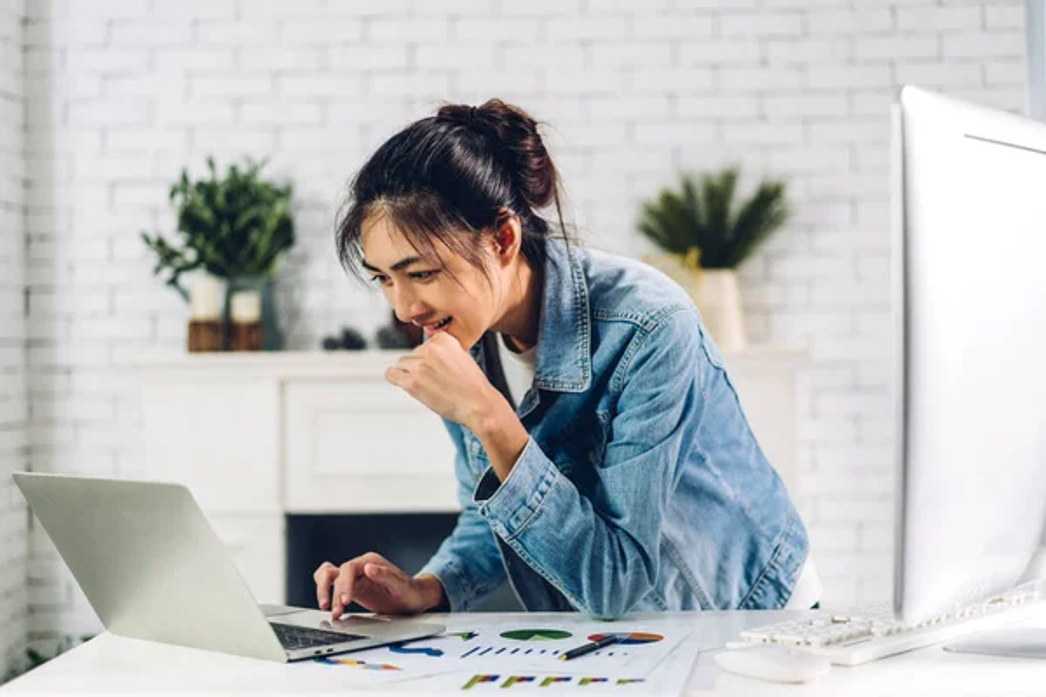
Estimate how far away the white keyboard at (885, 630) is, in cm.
114.0
